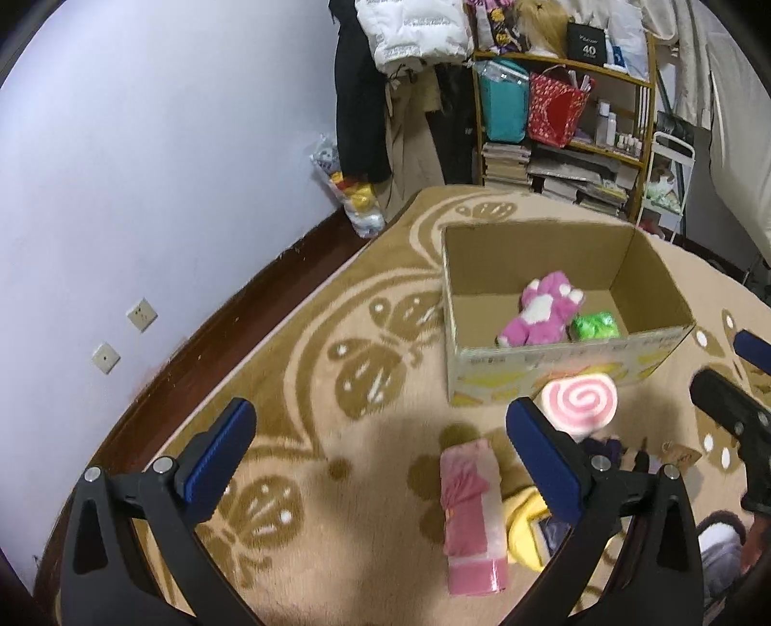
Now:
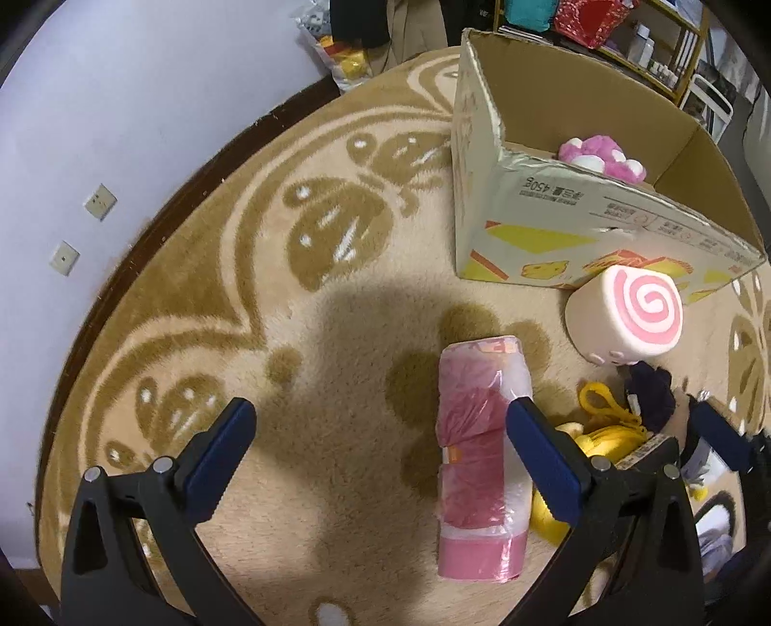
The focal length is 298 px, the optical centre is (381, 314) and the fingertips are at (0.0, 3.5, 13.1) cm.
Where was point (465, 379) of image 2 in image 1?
[455, 467]
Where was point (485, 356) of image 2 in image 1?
[466, 453]
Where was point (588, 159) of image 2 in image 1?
[540, 300]
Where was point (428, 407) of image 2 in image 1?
[435, 487]
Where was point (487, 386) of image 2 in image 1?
[469, 470]
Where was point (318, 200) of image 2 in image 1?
[354, 356]
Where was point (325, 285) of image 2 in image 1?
[363, 417]
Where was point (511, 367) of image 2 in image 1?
[484, 458]
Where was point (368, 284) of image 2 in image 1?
[392, 416]
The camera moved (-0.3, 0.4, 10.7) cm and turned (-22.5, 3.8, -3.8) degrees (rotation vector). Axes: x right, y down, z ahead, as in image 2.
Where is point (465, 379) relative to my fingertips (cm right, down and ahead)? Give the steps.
In image 1: (455, 467)
Lens distortion: too large to triangulate
Depth by eye ≈ 14.2 cm
Right of the camera ≈ 4.2 cm
Down from the camera ≈ 3.2 cm
From the fingertips = (right, down, depth) - fingertips = (4.2, 3.2, 14.2) - (0.0, 3.5, 13.1) = (4.2, -0.3, 1.1) cm
Between the fingers? maybe
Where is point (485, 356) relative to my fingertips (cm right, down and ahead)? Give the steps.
In image 1: (466, 453)
Lens distortion: too large to triangulate
Depth by eye ≈ 14.3 cm
Right of the camera ≈ 5.2 cm
Down from the camera ≈ 2.1 cm
From the fingertips = (right, down, depth) - fingertips = (5.2, 2.1, 14.3) - (0.0, 3.5, 13.1) = (5.2, -1.4, 1.2) cm
Between the fingers? no
